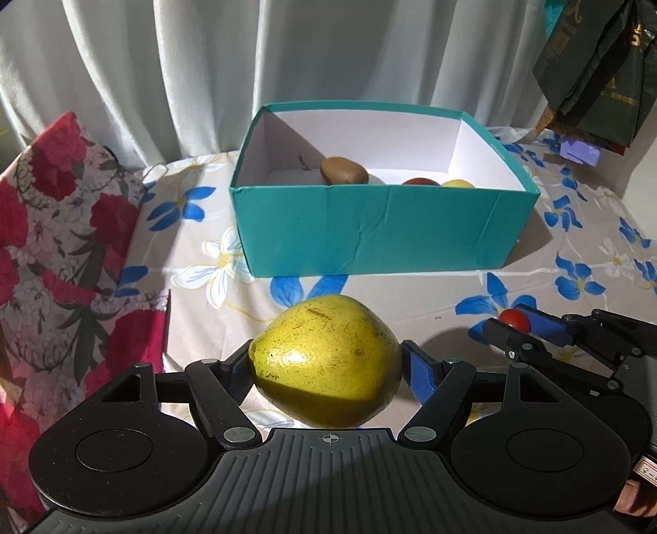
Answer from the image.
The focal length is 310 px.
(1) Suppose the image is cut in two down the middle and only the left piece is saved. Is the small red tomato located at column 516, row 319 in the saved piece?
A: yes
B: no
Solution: B
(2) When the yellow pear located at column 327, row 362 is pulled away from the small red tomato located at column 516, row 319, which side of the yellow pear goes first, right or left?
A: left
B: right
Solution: A
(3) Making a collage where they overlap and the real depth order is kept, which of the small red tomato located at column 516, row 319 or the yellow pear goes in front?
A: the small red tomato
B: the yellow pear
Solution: B
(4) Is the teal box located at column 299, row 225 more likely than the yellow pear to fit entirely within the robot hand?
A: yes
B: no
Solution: B
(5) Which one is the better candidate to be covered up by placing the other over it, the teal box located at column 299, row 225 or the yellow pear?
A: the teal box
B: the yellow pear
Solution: B
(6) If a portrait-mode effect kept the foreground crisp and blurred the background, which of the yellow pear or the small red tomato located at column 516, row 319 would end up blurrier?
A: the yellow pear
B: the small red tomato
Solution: B
